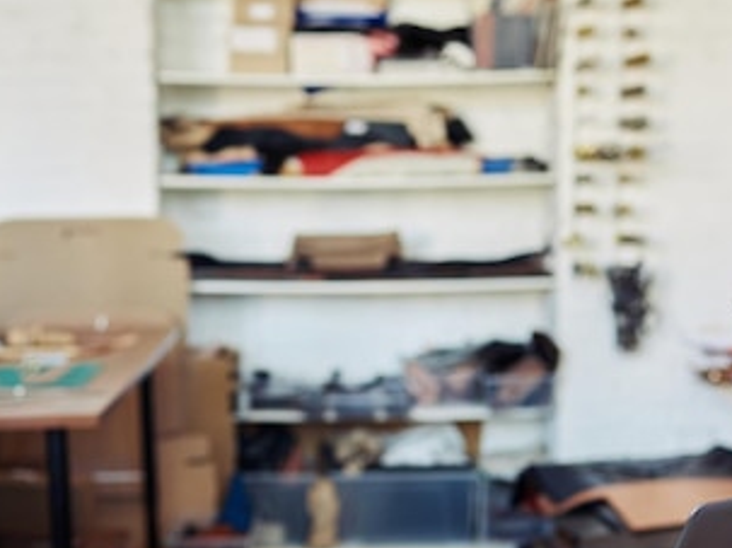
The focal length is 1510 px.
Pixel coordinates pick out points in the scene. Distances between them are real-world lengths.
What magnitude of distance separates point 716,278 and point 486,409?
3.03 feet

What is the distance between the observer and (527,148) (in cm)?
557

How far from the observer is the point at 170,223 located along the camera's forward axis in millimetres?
5097

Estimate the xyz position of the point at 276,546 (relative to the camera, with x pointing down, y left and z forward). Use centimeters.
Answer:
(90, 29, 493)

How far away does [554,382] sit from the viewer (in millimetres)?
5258

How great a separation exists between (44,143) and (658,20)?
2152 millimetres

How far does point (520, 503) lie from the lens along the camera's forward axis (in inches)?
153

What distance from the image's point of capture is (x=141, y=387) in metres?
4.54

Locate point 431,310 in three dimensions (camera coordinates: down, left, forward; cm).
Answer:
(14, -24, 561)

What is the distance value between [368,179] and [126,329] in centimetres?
98

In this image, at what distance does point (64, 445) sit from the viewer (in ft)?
11.1

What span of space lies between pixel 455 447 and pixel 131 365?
1449 mm

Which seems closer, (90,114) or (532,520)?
(532,520)

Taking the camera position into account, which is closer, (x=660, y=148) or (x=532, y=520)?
(x=532, y=520)

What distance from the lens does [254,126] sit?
207 inches

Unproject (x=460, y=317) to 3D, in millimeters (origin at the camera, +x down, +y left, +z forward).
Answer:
(162, -348, 5611)

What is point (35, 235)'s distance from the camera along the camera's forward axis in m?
5.11

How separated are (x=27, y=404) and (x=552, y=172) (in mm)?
2509

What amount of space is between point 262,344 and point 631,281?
4.50 feet

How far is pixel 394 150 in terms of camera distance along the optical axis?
17.1ft
